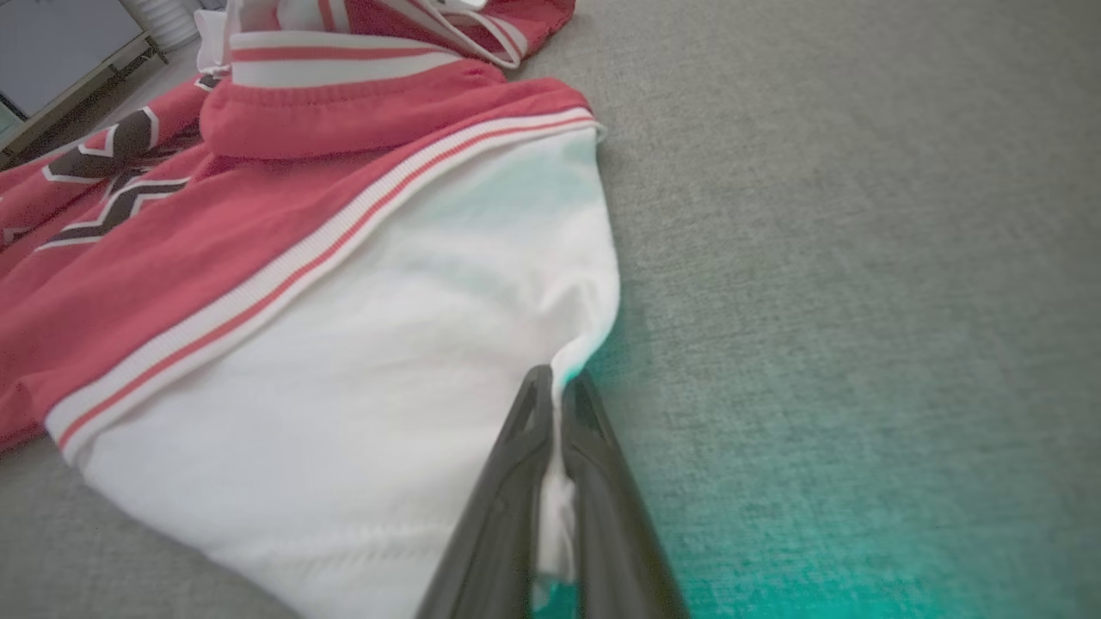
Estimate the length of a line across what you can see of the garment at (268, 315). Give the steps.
Physical size ≈ 15.6 cm
Endpoints: (149, 524), (425, 41)
Apparent size = √((425 - 149)² + (524 - 41)²) = 556 px
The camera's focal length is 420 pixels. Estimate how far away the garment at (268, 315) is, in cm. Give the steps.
Distance from the camera = focal length · physical size / apparent size = 420 · 15.6 / 556 = 11.8 cm
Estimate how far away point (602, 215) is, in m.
0.109
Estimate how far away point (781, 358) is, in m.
0.087
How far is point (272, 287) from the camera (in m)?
0.114
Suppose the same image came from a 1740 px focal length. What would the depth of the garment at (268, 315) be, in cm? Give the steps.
Distance from the camera = focal length · physical size / apparent size = 1740 · 15.6 / 556 = 48.8 cm
